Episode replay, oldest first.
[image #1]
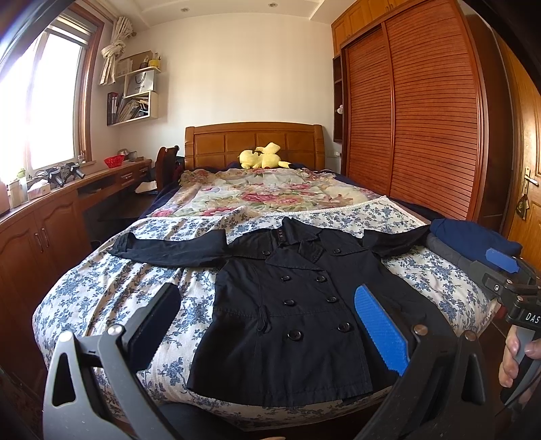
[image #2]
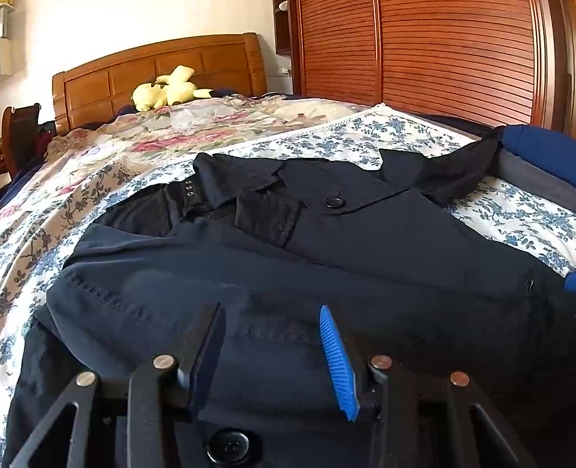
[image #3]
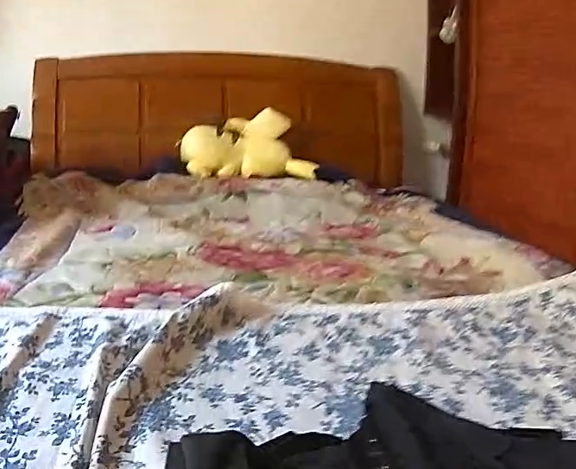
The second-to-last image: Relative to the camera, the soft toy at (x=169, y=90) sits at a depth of 130.7 centimetres.
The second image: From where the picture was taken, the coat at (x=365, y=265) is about 23.3 centimetres away.
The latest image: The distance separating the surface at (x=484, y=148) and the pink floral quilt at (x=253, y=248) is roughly 100.3 centimetres.
